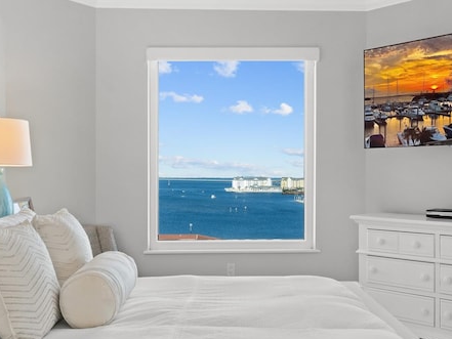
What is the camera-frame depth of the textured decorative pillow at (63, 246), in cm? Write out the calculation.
Opposite edges: (37, 214), (66, 280)
True size parallel to the image plane ≈ 28.9 cm
Size in the image = √((66 − 37)² + (280 − 214)²) = 72 px
Focal length ≈ 480 px
Distance = focal length × true size / size in the image = 480 × 28.9 / 72 = 192.7 cm
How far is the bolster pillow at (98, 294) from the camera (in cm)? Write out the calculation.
Opposite edges: (60, 288), (134, 288)
True size parallel to the image plane ≈ 25.5 cm
Size in the image = 134 − 60 = 74 px
Distance = focal length × true size / size in the image = 480 × 25.5 / 74 = 165.4 cm
